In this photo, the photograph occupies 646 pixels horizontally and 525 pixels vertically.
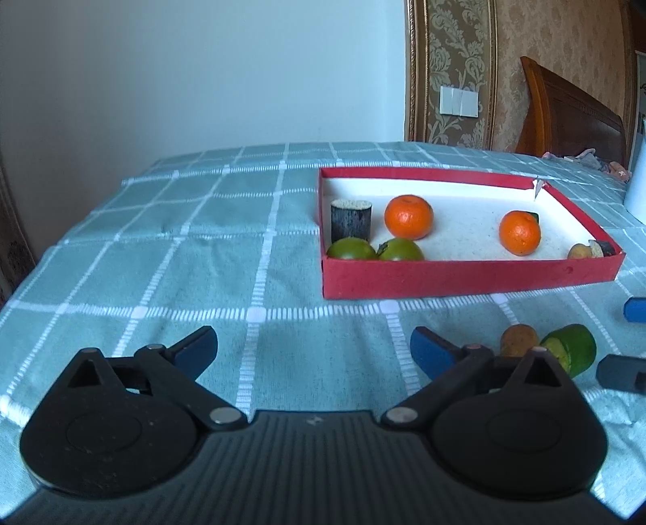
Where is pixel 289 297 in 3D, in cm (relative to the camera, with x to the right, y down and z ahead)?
(-1.7, 3.0, 21.0)

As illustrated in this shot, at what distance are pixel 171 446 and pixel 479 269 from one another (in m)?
0.199

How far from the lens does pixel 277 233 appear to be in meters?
0.285

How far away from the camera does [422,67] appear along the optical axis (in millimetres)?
698

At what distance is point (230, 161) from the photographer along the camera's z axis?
510 millimetres

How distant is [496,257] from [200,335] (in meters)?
0.247

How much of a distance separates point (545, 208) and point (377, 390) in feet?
1.195

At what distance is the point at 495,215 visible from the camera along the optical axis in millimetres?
305

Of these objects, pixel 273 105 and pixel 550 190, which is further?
pixel 273 105

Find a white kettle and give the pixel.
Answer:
(638, 194)

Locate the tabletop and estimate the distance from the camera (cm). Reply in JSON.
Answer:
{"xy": [202, 259], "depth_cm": 25.2}

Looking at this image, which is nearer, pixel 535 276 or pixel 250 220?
pixel 535 276

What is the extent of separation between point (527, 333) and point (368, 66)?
0.851 metres

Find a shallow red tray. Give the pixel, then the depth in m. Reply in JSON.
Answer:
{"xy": [464, 277], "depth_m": 0.188}

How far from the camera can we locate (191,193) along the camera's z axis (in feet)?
1.258

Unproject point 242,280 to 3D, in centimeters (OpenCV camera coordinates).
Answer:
(-5.4, 1.9, 22.5)

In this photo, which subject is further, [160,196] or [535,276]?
[160,196]

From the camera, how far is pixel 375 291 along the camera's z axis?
0.197 meters

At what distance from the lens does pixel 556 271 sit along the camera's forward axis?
0.185 metres

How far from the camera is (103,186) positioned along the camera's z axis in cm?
69.5
